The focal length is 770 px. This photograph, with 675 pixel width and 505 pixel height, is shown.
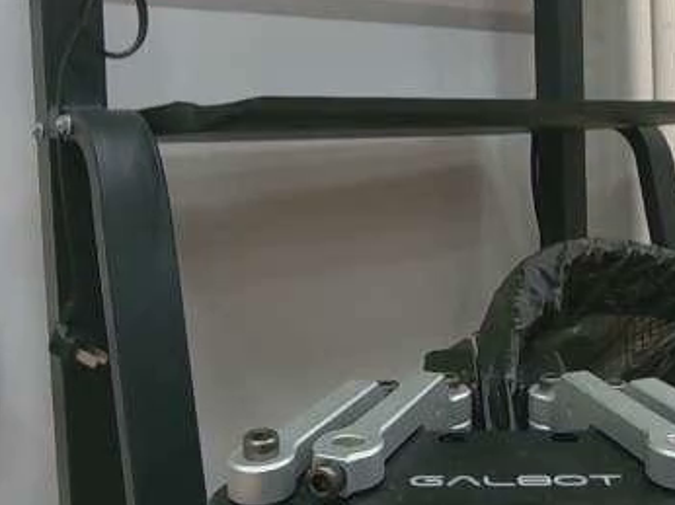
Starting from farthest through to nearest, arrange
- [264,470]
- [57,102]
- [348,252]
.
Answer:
[348,252] > [57,102] > [264,470]

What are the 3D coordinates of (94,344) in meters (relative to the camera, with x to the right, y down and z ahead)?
(-0.157, 0.059, 0.541)

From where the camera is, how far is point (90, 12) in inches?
21.86

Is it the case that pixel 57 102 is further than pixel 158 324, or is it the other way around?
pixel 57 102

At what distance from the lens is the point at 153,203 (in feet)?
1.560

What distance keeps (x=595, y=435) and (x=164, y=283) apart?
1.169 feet

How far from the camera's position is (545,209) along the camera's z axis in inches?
33.73

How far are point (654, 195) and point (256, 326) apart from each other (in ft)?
1.376

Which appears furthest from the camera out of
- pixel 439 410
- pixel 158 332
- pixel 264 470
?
pixel 158 332

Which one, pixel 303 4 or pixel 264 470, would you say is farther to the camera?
pixel 303 4

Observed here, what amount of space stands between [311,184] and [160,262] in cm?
35.9

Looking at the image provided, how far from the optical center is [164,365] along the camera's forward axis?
0.471 meters

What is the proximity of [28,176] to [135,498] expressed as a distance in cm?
33.8

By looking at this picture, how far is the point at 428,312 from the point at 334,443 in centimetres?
77.0

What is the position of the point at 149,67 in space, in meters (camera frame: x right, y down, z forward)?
(-0.171, -0.172, 0.728)

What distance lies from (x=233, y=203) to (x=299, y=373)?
19.3cm

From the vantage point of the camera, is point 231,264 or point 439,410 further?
point 231,264

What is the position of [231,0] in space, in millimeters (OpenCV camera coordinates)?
(-103, -246, 755)

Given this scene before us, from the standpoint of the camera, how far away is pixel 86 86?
562 mm

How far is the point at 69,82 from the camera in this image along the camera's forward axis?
556 millimetres

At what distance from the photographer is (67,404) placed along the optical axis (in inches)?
22.99

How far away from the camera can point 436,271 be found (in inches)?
35.75

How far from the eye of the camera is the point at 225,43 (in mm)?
759
